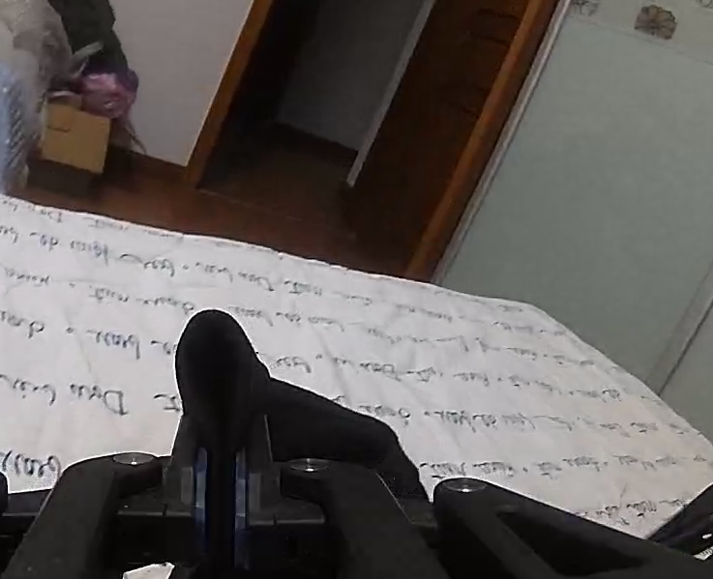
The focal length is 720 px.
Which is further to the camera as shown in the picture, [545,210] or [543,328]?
[545,210]

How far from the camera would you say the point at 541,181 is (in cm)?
161.2

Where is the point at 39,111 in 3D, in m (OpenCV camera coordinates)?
(-0.897, -0.512, 1.872)

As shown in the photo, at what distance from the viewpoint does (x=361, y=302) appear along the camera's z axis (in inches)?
29.29

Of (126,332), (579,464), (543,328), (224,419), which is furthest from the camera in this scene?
(543,328)

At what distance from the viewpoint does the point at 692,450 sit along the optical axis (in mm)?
768

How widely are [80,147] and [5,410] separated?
6.263 ft

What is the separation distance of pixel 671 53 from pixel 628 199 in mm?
316

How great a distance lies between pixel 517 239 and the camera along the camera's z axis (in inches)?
64.73

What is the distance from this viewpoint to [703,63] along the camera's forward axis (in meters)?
1.244

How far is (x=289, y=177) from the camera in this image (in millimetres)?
3267

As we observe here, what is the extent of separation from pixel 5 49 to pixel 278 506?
194.6 centimetres

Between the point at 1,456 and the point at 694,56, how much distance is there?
138.3 cm

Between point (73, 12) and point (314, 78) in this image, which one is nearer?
point (73, 12)

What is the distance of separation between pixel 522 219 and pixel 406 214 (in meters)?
0.907

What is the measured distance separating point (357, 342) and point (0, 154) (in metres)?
0.583

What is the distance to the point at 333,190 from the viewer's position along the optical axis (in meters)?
3.358

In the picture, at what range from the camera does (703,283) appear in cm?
116.0

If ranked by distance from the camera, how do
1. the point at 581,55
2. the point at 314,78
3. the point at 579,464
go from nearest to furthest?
the point at 579,464
the point at 581,55
the point at 314,78

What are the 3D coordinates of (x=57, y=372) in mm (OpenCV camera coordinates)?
(-183, 53, 415)

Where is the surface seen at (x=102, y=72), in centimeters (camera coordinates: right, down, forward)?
(-78.9, -69.0, 209.8)

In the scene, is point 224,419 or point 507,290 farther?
point 507,290

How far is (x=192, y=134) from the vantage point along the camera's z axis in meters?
2.600
